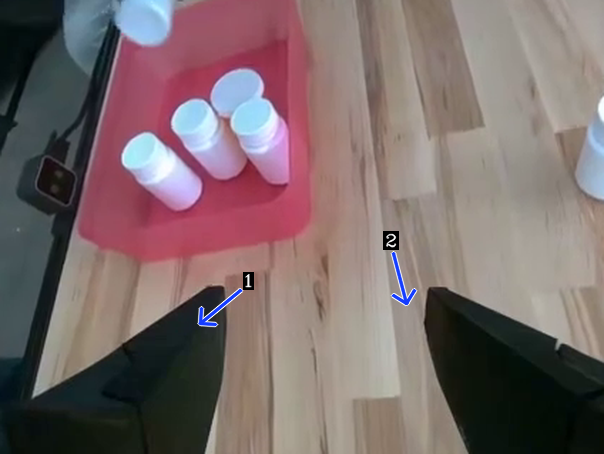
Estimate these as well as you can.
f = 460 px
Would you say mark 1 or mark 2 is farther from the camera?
mark 2
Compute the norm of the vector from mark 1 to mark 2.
around 257 millimeters
